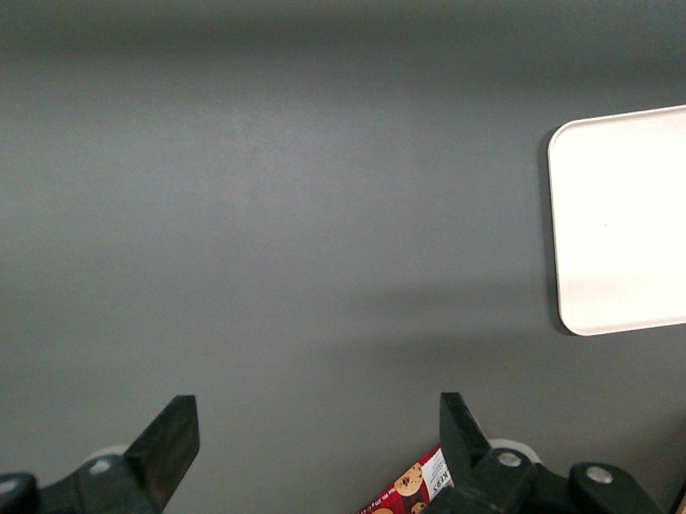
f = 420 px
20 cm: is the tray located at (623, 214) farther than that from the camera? yep
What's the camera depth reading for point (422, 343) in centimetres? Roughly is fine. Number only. 54
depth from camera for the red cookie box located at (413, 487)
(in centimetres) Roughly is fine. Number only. 53
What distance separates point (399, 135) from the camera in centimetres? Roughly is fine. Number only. 50
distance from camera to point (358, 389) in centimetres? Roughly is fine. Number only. 55
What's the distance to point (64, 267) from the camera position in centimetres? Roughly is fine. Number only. 53
